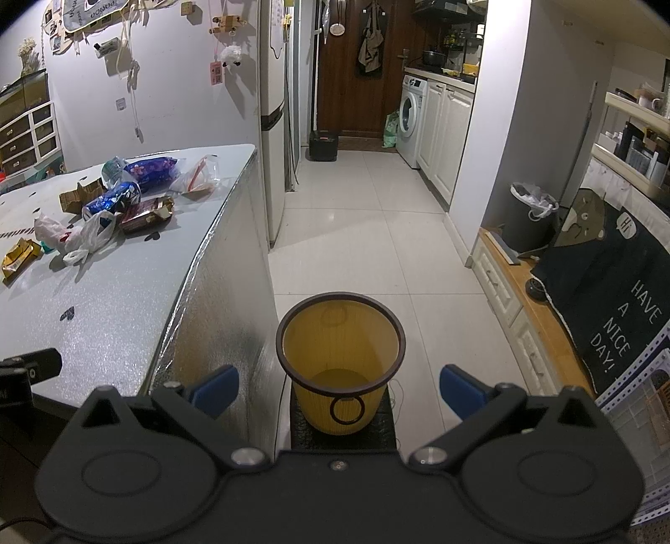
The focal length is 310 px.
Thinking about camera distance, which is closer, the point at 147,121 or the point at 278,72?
the point at 147,121

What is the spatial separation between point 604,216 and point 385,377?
0.90 m

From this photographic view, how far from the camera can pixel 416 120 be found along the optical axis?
7.615 feet

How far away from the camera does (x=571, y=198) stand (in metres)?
1.14

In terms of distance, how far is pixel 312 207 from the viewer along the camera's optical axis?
1.95 meters

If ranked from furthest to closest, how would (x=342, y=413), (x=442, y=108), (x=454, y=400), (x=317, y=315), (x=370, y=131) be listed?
1. (x=370, y=131)
2. (x=442, y=108)
3. (x=317, y=315)
4. (x=342, y=413)
5. (x=454, y=400)

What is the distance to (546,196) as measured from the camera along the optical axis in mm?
1166

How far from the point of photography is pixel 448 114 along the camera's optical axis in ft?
5.70

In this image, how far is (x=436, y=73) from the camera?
1883 millimetres

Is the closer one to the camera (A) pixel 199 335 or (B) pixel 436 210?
(A) pixel 199 335

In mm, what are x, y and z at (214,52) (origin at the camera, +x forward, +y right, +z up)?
(878, -507, 929)

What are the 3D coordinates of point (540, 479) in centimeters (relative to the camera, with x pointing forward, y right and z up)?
(4.2, 3.7, -3.6)

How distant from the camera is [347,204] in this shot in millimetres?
2008

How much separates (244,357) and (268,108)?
1.05 meters

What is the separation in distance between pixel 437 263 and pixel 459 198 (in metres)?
0.44

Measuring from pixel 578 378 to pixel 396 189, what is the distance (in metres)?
1.83

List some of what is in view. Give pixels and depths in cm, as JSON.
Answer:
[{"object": "bin", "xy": [341, 356], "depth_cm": 78.1}, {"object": "washing machine", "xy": [413, 121], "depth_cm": 237.8}, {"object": "white tiled floor", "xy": [356, 230], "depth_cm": 179.0}]

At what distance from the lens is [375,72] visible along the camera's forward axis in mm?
2584
